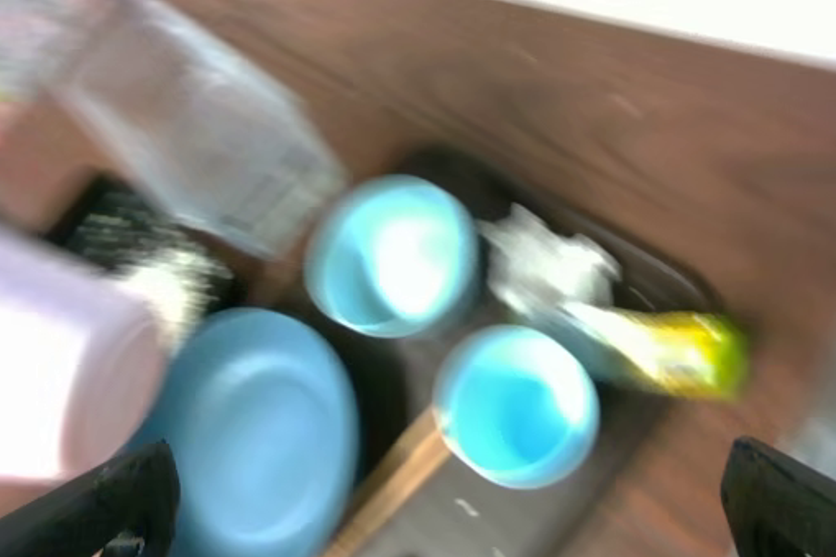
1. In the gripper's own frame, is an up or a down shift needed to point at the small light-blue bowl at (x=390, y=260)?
Down.
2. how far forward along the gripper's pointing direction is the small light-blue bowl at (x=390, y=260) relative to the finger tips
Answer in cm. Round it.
34 cm.
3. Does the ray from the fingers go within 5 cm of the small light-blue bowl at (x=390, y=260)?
No.
